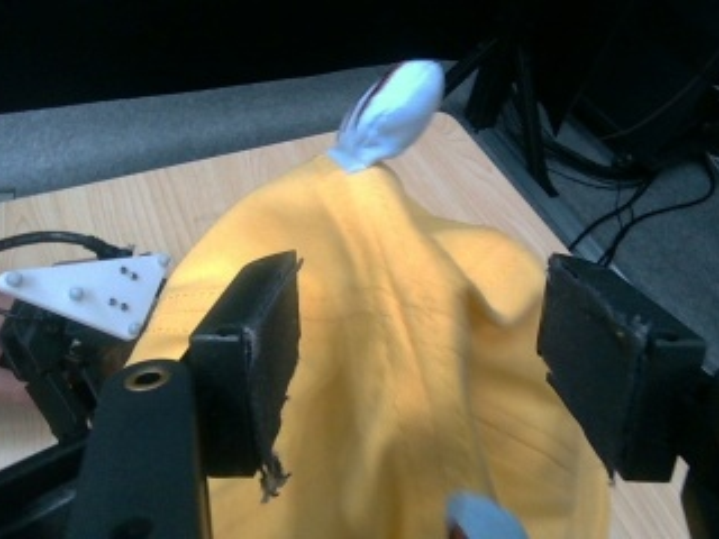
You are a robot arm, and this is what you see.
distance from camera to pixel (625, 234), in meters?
About 1.412 meters.

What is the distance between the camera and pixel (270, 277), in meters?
About 0.089 meters.

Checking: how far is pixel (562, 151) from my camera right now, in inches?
About 60.0 inches.

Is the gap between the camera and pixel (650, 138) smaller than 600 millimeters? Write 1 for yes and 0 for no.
0

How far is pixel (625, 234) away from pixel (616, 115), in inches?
About 13.5 inches.

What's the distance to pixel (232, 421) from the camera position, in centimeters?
About 7.3 centimeters.

